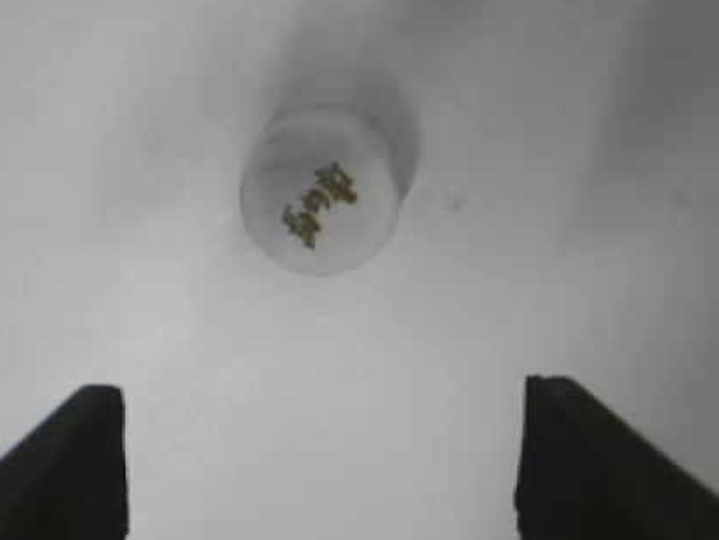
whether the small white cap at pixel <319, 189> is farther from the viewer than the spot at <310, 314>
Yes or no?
no
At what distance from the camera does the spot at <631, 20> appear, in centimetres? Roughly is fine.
Roughly 14 centimetres.
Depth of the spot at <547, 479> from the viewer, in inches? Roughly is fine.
It's about 4 inches away.
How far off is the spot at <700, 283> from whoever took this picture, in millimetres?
It's about 154 millimetres away.
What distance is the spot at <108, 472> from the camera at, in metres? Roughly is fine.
It's about 0.11 metres away.
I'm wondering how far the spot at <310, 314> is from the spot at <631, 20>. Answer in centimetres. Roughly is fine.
Around 8 centimetres, point to point.
